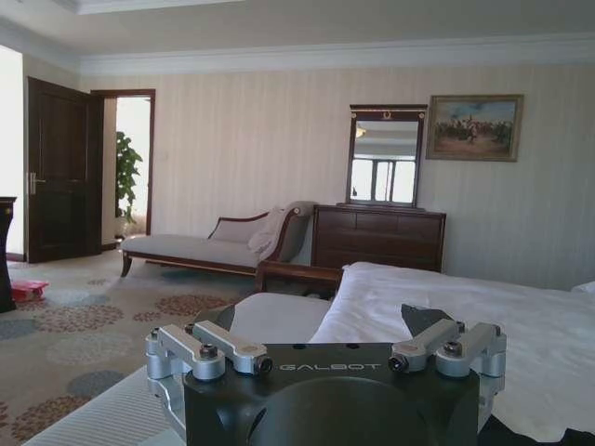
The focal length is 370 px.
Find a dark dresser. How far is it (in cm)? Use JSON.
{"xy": [387, 236], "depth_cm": 321.1}
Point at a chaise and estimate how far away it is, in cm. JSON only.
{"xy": [270, 236], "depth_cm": 338.3}
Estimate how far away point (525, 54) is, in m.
3.238
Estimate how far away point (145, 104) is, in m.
4.534
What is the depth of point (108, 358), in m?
1.982
